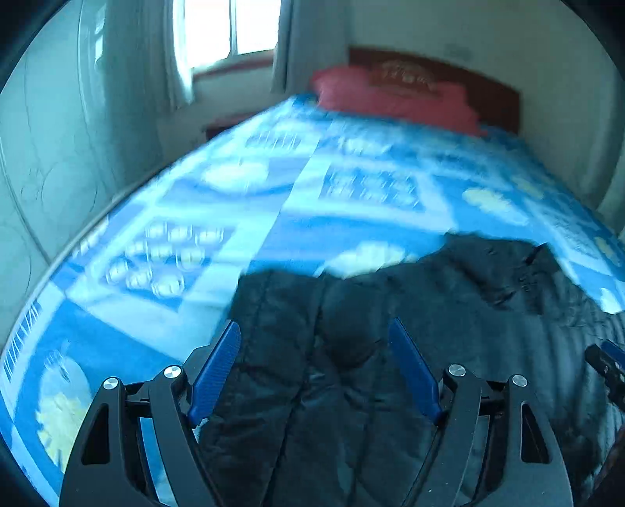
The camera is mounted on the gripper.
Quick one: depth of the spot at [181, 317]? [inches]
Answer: Depth: 6.6 inches.
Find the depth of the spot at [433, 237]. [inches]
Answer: Estimated at 9.9 inches.
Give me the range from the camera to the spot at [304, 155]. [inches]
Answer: Around 17.1 inches.
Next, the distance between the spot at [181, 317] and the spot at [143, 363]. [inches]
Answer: Around 2.0 inches, point to point.
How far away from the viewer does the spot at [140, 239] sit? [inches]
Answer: That's 9.4 inches.
